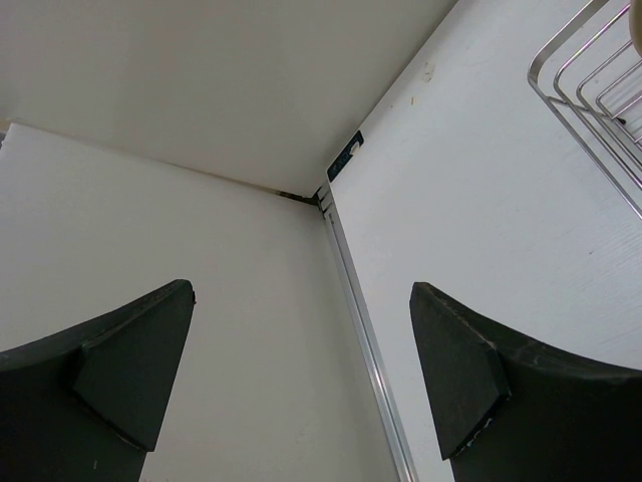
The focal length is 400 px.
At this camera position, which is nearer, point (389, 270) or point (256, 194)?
point (389, 270)

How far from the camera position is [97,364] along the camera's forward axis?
87 mm

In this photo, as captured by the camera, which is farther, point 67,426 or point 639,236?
point 639,236

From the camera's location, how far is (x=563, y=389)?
0.06 m

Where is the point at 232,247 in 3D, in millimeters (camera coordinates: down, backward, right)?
(4, -652, -134)

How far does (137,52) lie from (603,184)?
1.848 ft

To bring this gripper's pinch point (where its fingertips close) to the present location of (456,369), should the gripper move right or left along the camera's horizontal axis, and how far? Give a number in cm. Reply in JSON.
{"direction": "right", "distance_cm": 4.2}

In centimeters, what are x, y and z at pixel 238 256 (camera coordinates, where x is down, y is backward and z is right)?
(1.9, -64.8, -12.3)

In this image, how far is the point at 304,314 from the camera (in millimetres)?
656

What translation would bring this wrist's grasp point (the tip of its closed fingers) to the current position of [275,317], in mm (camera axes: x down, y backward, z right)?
(97, -469, -54)

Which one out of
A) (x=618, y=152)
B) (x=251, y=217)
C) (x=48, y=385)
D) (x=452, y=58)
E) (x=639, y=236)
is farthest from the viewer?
(x=251, y=217)

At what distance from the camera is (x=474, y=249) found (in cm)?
46.8

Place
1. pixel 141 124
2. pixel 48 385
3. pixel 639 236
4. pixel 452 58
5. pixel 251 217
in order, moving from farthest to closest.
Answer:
pixel 251 217 → pixel 141 124 → pixel 452 58 → pixel 639 236 → pixel 48 385

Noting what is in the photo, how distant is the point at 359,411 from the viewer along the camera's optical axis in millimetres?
605

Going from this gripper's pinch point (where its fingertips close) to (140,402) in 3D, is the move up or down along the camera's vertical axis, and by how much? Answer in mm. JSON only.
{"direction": "down", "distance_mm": 27}

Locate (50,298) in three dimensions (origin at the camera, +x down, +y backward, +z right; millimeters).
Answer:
(62, -452, -305)

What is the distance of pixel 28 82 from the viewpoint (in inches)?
20.45

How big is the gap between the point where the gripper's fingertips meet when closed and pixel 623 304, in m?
0.33

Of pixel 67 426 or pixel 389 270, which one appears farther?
pixel 389 270

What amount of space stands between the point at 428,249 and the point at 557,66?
0.819 feet

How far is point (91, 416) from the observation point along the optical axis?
85 millimetres

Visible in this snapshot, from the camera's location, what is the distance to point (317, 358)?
0.62 metres

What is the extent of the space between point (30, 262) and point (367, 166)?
50.0cm

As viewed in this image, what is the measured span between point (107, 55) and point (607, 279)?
62.4 centimetres

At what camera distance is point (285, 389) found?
555mm

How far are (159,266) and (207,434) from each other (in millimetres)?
233

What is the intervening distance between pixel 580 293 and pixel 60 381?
416mm
